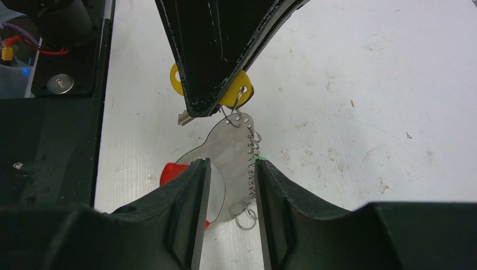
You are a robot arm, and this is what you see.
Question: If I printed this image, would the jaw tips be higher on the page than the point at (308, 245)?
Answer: Yes.

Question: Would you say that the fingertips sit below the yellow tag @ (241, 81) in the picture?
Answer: Yes.

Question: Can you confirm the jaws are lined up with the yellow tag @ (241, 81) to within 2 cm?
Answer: No.

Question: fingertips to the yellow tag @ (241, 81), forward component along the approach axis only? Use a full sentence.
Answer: The forward offset of the yellow tag @ (241, 81) from the gripper's fingertips along the gripper's axis is 2.5 cm.

